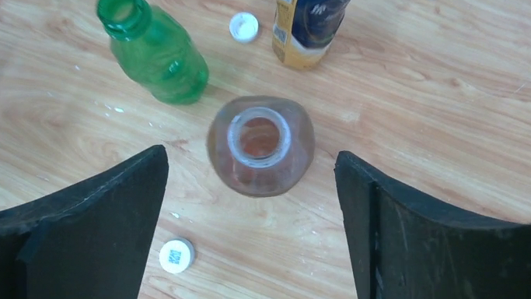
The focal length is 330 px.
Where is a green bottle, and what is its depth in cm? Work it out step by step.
Pixel: (160, 59)
Endpoints: (127, 75), (172, 19)
Size in pixels = sqrt((172 - 127)^2 + (75 - 19)^2) = 72 px
Actual size ≈ 5.4 cm
Depth = focal length * actual size / size in pixels = 330 * 5.4 / 72 = 24.8 cm
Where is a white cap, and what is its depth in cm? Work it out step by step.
Pixel: (176, 254)
Endpoints: (163, 268), (189, 242)
Size in pixels = sqrt((189 - 163)^2 + (268 - 242)^2) = 37 px
Actual size ≈ 3.5 cm
Depth = focal length * actual size / size in pixels = 330 * 3.5 / 37 = 31.2 cm
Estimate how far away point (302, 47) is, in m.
0.292
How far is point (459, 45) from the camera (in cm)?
35.5
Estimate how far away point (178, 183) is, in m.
0.334
